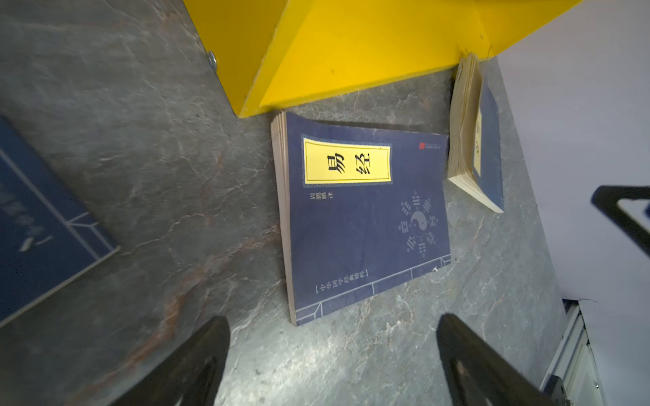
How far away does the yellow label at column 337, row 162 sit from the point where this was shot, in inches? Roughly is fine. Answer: about 7 inches
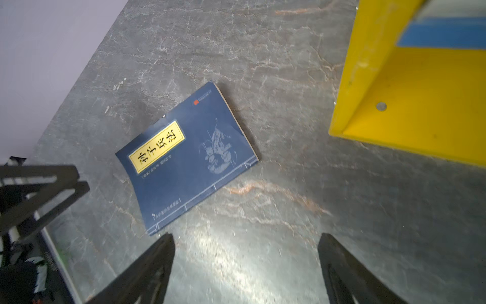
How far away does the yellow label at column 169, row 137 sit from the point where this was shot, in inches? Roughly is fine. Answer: about 10 inches
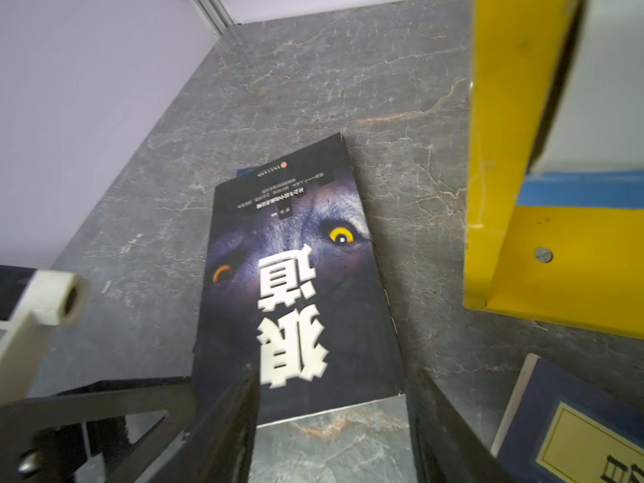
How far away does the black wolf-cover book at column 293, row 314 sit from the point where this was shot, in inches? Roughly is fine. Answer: about 8 inches
